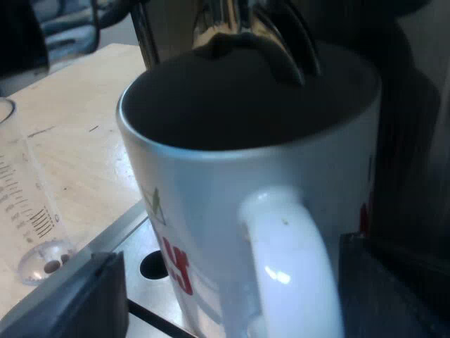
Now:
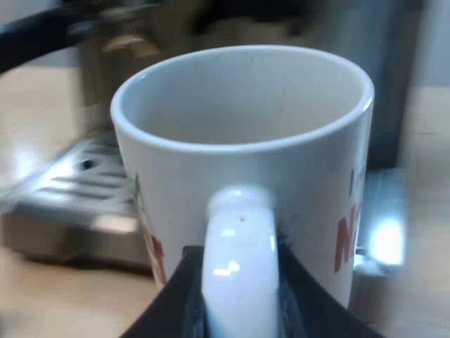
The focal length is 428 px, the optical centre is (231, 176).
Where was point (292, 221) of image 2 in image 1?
moved
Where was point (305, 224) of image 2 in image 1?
moved
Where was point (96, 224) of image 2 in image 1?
out of view
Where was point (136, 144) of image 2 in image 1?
moved
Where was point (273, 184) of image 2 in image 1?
moved
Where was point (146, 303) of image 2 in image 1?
out of view
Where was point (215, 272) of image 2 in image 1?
moved
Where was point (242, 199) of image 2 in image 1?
moved
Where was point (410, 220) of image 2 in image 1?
out of view
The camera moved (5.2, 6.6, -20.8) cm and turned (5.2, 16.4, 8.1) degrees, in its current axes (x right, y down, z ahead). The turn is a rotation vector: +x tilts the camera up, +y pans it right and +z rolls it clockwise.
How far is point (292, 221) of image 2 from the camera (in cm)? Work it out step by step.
Same point in image 1: it moved, so can't triangulate
Depth by eye ~ 12.6 cm
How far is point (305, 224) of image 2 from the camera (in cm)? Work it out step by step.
Same point in image 1: it moved, so can't triangulate
Depth by eye ~ 12.9 cm
